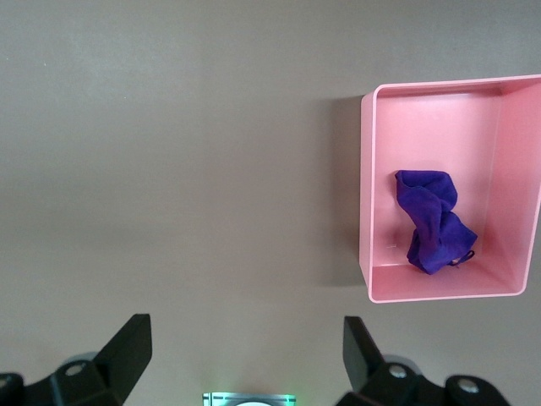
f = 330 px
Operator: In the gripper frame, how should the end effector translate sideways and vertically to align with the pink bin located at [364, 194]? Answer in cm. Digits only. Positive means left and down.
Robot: -16.0, -3.3
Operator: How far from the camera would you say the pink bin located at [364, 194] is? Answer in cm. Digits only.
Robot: 51.7
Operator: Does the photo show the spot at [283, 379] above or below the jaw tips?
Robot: below
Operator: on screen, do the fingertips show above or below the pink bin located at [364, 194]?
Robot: below
